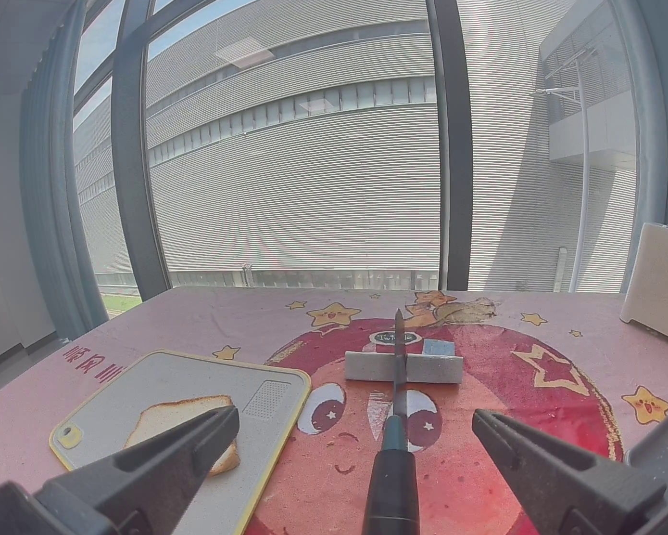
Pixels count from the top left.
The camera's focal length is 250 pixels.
Input: Give me the depth of the small block at (368, 367). I need it in centimeters. Reply in plain English.
Output: About 23.4 centimeters.
Input: Give me the depth of the spot at pixel (199, 189). I need it in centimeters. Reply in plain English.
Output: About 106.1 centimeters.
Input: Give me the depth of the spot at pixel (434, 137). I need it in centimeters. Reply in plain English.
Output: About 71.4 centimeters.
Input: Give me the depth of the spot at pixel (449, 142). I need it in centimeters. Reply in plain English.
Output: About 57.7 centimeters.
Input: Give me the depth of the spot at pixel (334, 200). I need it in centimeters. Reply in plain English.
Output: About 87.9 centimeters.
